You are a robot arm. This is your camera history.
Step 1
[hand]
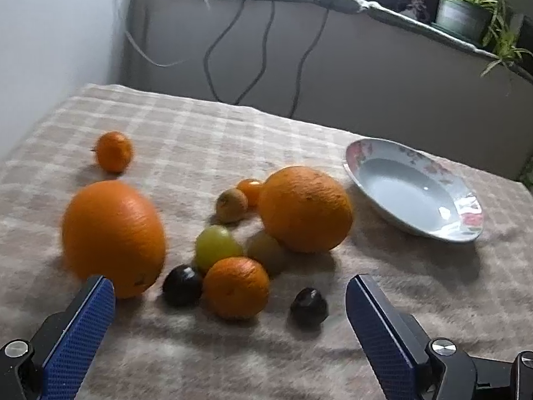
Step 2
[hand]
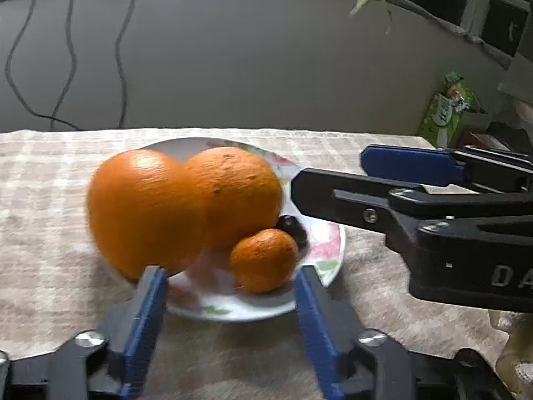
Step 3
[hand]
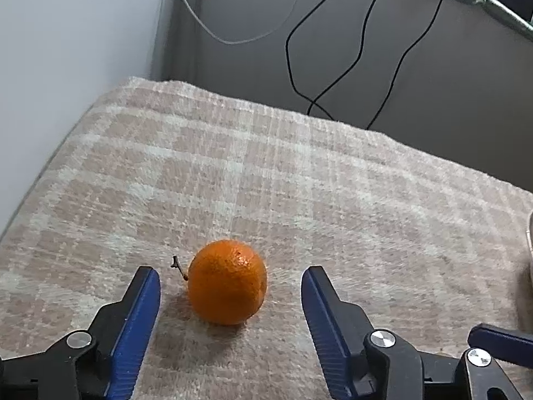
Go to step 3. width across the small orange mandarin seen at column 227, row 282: 1.4 inches
